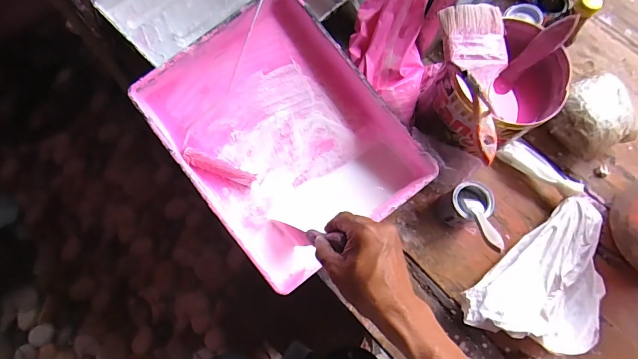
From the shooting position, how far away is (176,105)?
0.531m

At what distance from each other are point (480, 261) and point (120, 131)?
1.294 meters

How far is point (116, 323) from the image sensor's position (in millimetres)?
1182

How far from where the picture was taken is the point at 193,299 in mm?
1220

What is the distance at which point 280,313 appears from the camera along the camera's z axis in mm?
824

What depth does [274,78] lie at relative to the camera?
0.553 metres

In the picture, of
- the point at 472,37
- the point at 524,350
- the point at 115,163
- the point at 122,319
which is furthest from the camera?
the point at 115,163

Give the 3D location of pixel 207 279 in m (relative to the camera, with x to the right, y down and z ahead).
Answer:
(-0.384, 0.340, 1.227)

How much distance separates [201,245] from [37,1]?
1.143 metres

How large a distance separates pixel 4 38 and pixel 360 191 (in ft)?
5.175

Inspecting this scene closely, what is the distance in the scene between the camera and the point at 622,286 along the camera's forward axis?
591mm

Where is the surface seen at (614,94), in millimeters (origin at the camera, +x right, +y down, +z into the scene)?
(426, -124, 586)

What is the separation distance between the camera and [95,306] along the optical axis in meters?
1.190

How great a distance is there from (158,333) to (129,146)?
26.70 inches

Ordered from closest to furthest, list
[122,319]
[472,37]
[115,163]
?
[472,37] < [122,319] < [115,163]

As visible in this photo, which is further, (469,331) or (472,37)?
(469,331)

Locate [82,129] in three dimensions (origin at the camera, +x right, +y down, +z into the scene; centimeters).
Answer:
(-91.5, -19.2, 134.6)

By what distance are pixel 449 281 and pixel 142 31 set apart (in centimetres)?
63.8

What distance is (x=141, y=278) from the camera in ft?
4.013

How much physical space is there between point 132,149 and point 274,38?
1.011m

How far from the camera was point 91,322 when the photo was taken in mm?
1177

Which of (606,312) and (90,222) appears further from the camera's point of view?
(90,222)

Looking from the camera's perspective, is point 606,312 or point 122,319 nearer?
point 606,312
